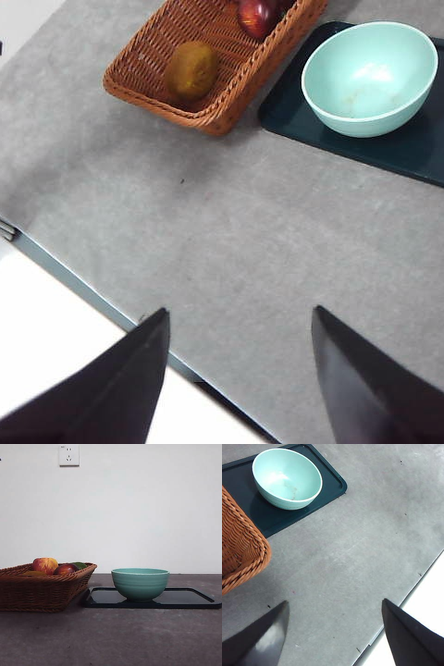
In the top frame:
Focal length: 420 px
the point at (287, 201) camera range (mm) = 412
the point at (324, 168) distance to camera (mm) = 414
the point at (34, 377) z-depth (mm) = 422
